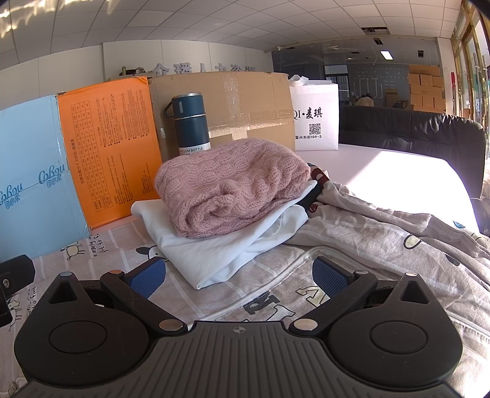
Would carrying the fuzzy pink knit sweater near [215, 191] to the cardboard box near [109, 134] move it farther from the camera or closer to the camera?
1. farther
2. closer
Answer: 1
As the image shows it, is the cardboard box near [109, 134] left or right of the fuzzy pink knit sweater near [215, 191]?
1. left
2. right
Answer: 1
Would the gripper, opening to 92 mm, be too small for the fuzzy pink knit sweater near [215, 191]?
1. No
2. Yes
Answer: 2
